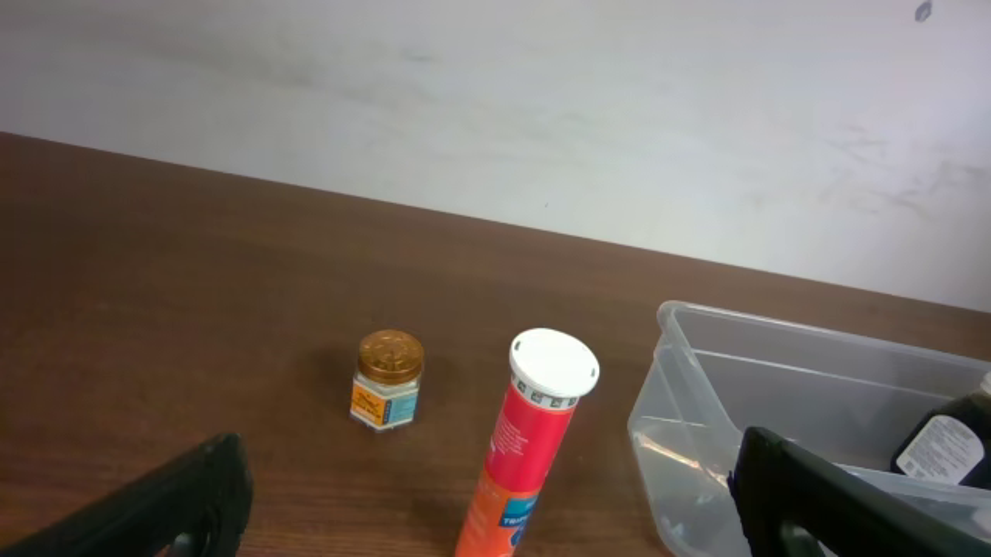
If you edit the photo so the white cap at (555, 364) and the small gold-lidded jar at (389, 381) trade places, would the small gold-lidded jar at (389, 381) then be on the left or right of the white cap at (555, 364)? right
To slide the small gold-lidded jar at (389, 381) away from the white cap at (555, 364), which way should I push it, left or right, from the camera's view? left
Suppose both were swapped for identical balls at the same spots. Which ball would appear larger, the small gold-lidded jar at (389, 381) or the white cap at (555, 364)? the white cap
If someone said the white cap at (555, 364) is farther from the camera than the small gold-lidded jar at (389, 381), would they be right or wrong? wrong
